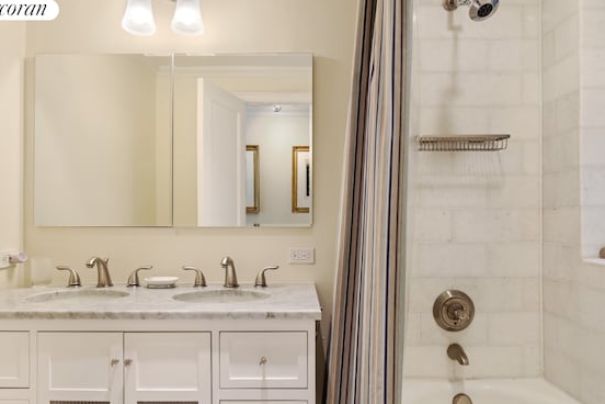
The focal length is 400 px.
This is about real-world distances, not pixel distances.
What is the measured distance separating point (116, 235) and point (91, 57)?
3.03 ft

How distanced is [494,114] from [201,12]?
156 centimetres

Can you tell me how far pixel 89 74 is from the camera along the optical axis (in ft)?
6.75

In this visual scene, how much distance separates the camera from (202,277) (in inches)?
78.1

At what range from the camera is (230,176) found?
2.07 meters

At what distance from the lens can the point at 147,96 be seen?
2.05m

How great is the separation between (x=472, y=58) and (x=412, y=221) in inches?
53.4

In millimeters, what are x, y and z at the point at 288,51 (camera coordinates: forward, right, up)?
(2084, -72, 772)

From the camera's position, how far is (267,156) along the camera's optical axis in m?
2.09

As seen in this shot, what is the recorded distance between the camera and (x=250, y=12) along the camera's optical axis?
81.9 inches

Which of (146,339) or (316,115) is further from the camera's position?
(316,115)

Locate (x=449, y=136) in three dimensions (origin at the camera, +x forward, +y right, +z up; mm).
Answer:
(1860, 669, 295)

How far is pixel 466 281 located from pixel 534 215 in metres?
0.46

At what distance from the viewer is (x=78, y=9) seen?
2.07 m

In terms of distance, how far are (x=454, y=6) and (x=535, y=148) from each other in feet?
2.56

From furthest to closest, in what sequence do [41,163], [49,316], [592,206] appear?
[41,163]
[592,206]
[49,316]

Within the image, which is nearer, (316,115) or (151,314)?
(151,314)

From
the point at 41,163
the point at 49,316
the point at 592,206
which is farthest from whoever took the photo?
the point at 41,163

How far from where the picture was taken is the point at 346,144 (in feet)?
4.88

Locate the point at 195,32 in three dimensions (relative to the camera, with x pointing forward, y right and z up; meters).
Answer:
(1.98, -0.53, 0.83)

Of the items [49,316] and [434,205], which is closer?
[49,316]

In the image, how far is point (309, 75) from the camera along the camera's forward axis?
207cm

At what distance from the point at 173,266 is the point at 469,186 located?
1.54 m
